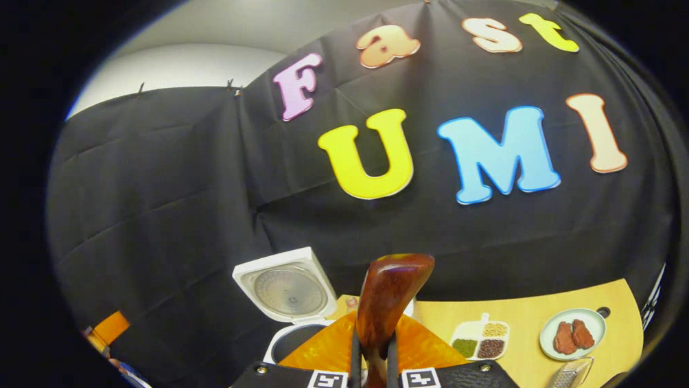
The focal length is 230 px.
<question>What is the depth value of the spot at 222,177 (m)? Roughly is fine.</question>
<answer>0.91 m.</answer>
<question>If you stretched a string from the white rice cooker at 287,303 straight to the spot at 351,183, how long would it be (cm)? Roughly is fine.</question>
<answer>I get 49 cm.</answer>
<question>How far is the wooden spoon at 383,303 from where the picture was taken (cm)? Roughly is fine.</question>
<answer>8 cm or so.</answer>
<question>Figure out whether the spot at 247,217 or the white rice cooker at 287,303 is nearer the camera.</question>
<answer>The white rice cooker at 287,303 is closest.</answer>
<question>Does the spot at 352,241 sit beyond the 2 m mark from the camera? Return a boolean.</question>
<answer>False</answer>
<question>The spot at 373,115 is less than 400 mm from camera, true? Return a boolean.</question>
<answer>False</answer>
